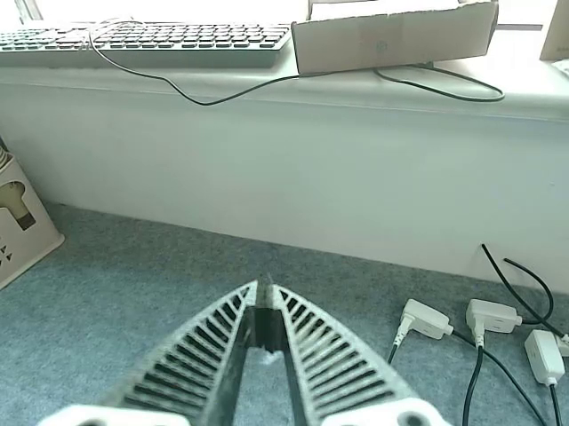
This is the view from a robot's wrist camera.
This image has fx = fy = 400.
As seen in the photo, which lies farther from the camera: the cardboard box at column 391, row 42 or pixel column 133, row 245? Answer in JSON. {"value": "pixel column 133, row 245"}
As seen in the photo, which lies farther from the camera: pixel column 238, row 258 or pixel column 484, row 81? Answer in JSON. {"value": "pixel column 238, row 258"}
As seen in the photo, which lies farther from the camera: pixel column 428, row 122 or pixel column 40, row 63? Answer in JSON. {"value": "pixel column 40, row 63"}
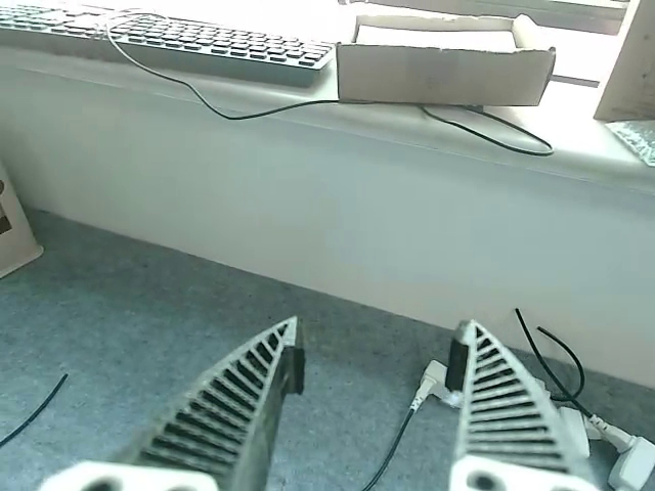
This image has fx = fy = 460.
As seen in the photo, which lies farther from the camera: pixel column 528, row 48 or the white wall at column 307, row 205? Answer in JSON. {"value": "white wall at column 307, row 205"}
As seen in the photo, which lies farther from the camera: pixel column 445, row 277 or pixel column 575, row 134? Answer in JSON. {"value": "pixel column 445, row 277"}
